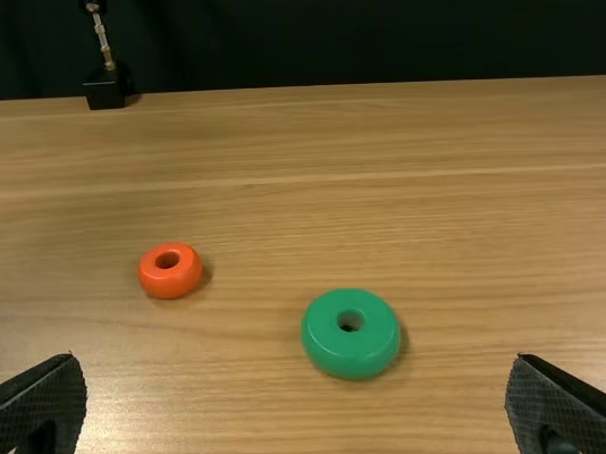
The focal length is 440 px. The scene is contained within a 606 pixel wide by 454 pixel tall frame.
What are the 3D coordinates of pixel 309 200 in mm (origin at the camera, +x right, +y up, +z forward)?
(5, 24, 389)

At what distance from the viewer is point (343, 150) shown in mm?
459

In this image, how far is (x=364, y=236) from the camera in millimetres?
350

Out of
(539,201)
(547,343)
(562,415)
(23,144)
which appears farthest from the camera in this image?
(23,144)

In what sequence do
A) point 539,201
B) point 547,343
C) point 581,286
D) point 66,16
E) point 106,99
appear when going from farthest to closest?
1. point 66,16
2. point 106,99
3. point 539,201
4. point 581,286
5. point 547,343

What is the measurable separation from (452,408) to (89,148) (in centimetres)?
43.6

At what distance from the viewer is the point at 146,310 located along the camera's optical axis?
295 millimetres

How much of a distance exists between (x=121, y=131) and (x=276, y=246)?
0.927 feet

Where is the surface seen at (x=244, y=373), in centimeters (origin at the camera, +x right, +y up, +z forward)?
(-3.4, -8.5, 25.6)

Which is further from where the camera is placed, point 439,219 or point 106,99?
point 106,99

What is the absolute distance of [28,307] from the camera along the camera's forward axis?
0.980 feet

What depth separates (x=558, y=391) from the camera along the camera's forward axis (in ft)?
0.253

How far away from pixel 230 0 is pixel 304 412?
23.49 inches

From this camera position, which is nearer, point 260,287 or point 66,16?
point 260,287

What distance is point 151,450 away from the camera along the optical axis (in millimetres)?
223

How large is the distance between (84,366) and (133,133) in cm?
31.4

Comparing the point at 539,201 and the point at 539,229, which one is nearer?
the point at 539,229

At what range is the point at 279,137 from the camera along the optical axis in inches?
19.00

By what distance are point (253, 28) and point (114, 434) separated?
1.943 feet

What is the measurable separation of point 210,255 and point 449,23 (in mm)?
530

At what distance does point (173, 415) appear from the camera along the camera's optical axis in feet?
0.777

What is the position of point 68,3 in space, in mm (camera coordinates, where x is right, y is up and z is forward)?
(-342, 325, 621)

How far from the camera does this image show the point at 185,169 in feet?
1.425
